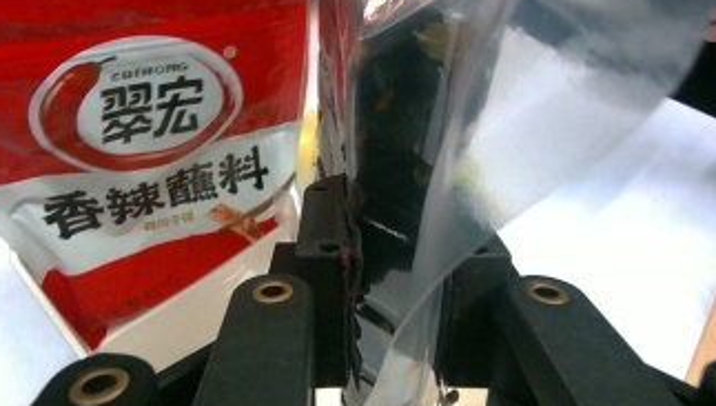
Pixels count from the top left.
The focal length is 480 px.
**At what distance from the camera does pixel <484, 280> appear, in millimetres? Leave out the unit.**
78

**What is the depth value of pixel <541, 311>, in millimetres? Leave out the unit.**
70

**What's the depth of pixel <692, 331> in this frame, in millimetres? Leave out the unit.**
355

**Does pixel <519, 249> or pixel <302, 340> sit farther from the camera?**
pixel <519, 249>

